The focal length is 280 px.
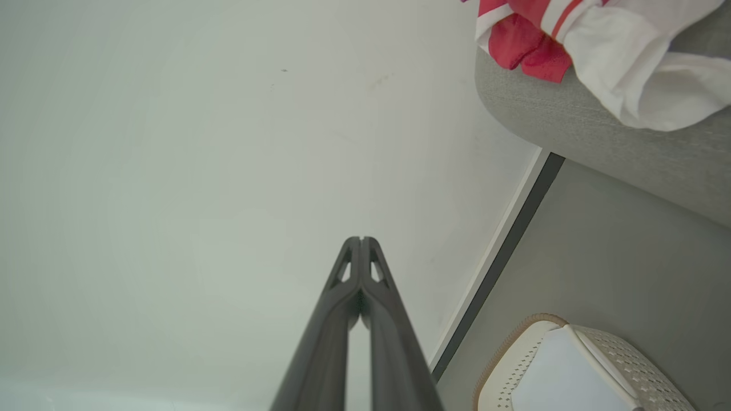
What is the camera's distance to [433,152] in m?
0.561

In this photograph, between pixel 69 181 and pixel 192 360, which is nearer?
pixel 69 181

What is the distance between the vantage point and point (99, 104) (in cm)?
47.6

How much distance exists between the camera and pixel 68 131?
0.491 meters

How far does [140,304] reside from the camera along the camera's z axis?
27.25 inches

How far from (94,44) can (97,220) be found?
13.67 inches

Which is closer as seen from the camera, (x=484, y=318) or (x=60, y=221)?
(x=60, y=221)

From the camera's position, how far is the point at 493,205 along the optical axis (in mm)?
629

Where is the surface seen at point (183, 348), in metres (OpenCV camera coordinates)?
(-0.516, 0.346, 0.778)

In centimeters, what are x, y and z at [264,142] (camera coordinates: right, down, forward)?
(-19.1, -16.4, 53.0)

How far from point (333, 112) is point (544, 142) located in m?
0.352

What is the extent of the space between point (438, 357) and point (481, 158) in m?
0.615

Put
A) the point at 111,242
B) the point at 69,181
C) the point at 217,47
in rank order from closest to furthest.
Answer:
the point at 217,47
the point at 69,181
the point at 111,242

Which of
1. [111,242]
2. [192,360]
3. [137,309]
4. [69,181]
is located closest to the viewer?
[69,181]

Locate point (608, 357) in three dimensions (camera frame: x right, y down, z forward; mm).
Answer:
(318, 169, 343)

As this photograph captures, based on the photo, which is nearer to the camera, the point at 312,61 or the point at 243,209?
the point at 312,61

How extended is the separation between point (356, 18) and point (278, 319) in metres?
0.699

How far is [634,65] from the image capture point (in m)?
0.122

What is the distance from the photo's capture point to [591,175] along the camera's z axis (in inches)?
20.85

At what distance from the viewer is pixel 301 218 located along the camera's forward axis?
60.9 centimetres

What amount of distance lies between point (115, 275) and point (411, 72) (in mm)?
804

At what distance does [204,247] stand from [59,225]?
12.25 inches

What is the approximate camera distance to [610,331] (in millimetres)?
448
